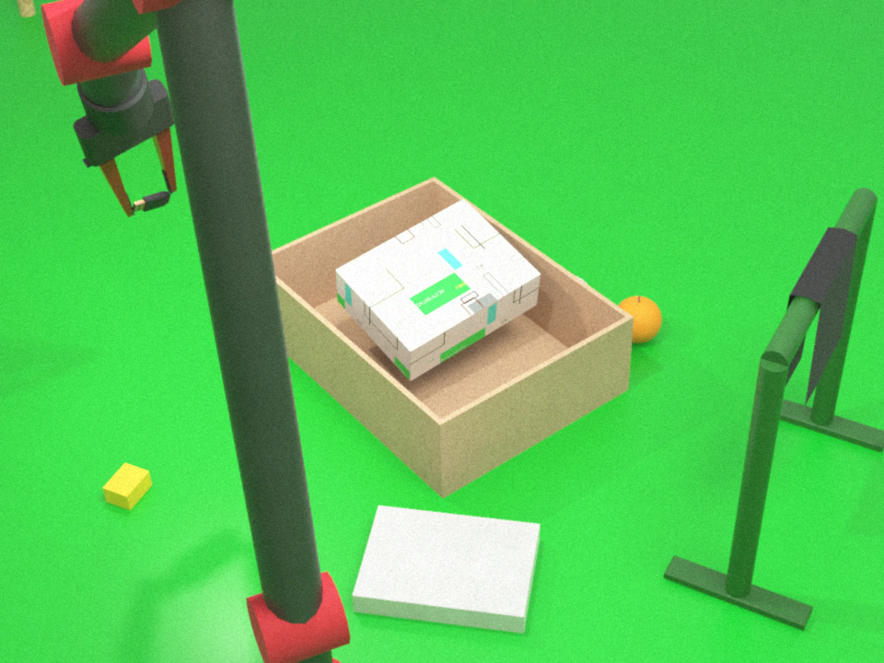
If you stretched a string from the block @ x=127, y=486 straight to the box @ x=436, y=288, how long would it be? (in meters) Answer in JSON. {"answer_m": 0.44}
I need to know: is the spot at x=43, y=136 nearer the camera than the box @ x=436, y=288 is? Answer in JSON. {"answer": false}
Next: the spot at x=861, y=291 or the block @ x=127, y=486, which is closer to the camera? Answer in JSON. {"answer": "block @ x=127, y=486"}
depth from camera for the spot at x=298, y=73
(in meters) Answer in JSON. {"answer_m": 2.48}
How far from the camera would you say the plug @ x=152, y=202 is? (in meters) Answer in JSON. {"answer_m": 1.57}
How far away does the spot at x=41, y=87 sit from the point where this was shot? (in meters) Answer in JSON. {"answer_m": 2.47}
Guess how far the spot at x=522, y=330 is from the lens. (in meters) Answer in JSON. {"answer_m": 1.94}
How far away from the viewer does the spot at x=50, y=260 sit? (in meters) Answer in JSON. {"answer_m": 2.09}
